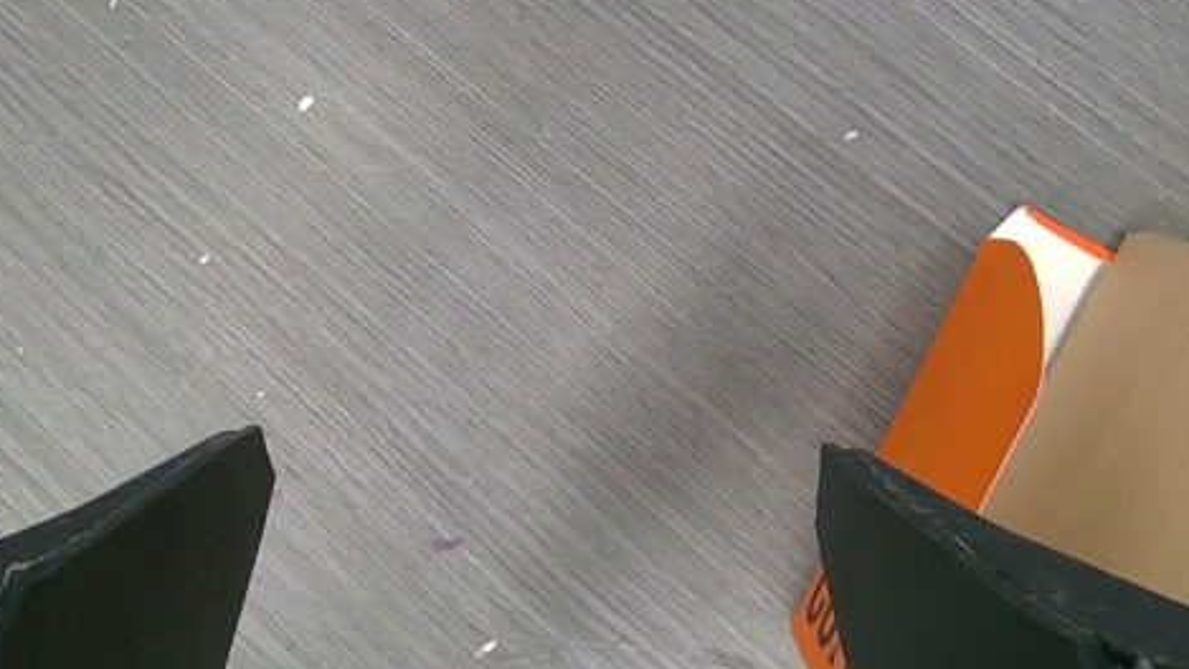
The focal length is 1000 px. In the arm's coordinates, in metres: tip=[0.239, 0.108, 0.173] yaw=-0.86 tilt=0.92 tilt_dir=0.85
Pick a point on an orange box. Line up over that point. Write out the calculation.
Orange box: at (974, 391)
Spot straight below the gripper: (639, 421)
Offset right in the picture ≈ 0.084 m
Offset up in the picture ≈ 0.011 m
Picture right, in the arm's axes = (cos(yaw), sin(yaw)) = (cos(-0.86), sin(-0.86)) = (0.652, -0.758)
Picture up, in the arm's axes = (-sin(yaw), cos(yaw)) = (0.758, 0.652)
Move = offset right × picture right + offset up × picture up = 0.084 × (0.652, -0.758) + 0.011 × (0.758, 0.652) = (0.063, -0.057) m
New position = tip + move = (0.239, 0.108) + (0.063, -0.057) = (0.302, 0.051) m
Length of the move = √(0.063² + (-0.057)²) = 0.085 m
Lined up to begin with (within 0.02 m)? 0.085 ≥ 0.02, so no
